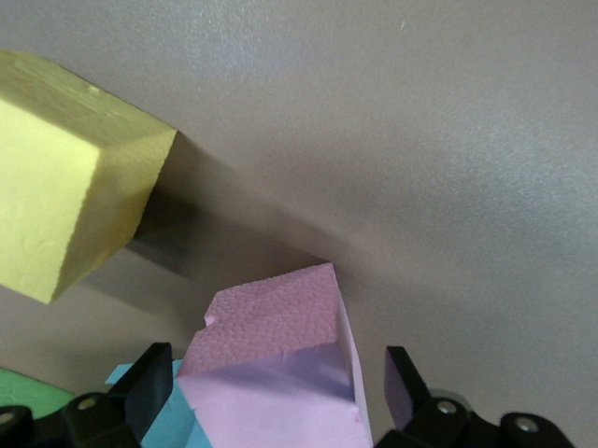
> distance from fingertips to the yellow block seen at x=84, y=154? Roughly is fine. Use a full sentence.
The gap from the gripper tips to the yellow block seen at x=84, y=154 is around 5 inches.
> How far must the fingertips go to be at the light blue block seen at x=175, y=428? Roughly is fine. Use a full sentence.
Measured from the fingertips, the light blue block seen at x=175, y=428 is 2 inches away.
